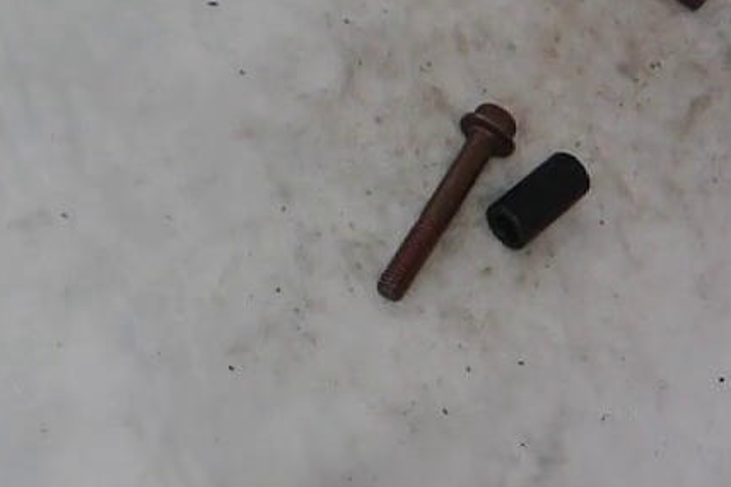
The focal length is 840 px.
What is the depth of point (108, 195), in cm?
25.3
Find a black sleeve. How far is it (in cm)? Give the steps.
Pixel: (538, 199)
Edges: (496, 234), (582, 164)
Apparent size = √((582 - 496)² + (234 - 164)²) = 111 px
Real size ≈ 3.8 cm
Distance = focal length × real size / apparent size = 840 × 3.8 / 111 = 28.8 cm
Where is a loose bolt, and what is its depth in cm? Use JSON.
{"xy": [443, 195], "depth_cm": 27.5}
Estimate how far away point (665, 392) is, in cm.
29.2
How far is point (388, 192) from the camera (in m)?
0.279
